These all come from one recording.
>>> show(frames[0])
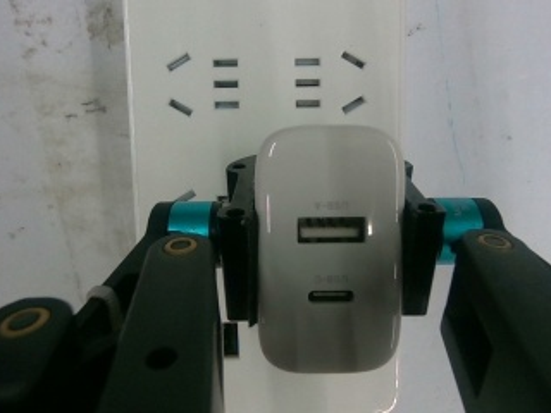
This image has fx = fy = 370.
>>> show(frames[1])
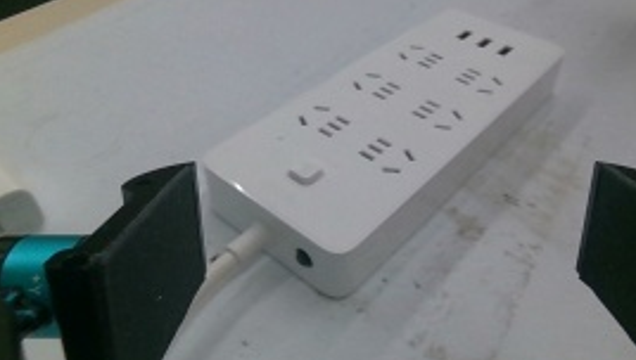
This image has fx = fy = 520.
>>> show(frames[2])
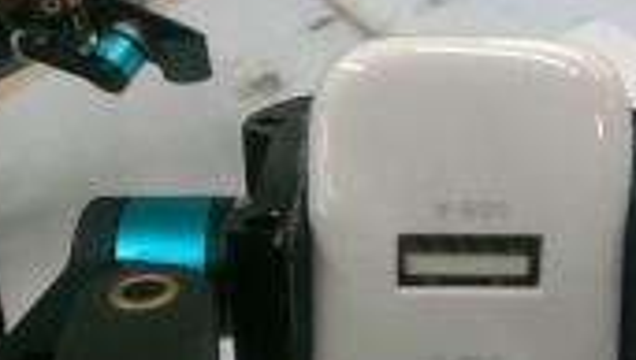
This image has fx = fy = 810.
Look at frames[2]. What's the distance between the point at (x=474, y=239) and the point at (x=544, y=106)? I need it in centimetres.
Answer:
1.6
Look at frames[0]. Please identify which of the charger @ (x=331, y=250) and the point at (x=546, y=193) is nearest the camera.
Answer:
charger @ (x=331, y=250)
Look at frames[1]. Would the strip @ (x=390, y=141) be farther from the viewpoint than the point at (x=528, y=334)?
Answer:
yes
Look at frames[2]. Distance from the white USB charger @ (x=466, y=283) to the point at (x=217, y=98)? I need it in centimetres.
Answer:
39.5
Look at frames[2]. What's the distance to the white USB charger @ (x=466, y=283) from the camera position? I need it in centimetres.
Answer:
8.8
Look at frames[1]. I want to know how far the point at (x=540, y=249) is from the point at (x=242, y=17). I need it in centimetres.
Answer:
29.1
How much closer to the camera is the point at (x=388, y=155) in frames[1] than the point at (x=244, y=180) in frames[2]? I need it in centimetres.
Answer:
16.2
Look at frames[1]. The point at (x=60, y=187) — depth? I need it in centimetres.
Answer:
26.1
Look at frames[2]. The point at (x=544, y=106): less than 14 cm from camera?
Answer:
yes
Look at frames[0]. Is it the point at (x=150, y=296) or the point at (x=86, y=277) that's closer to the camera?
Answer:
point at (x=150, y=296)
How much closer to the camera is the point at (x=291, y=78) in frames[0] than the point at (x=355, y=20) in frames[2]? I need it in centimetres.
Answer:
36.9
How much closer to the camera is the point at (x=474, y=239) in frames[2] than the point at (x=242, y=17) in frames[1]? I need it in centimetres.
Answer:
32.4
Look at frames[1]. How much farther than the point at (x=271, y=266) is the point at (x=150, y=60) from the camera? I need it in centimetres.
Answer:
13.7
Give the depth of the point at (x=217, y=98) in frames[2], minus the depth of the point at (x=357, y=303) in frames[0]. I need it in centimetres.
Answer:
38.2
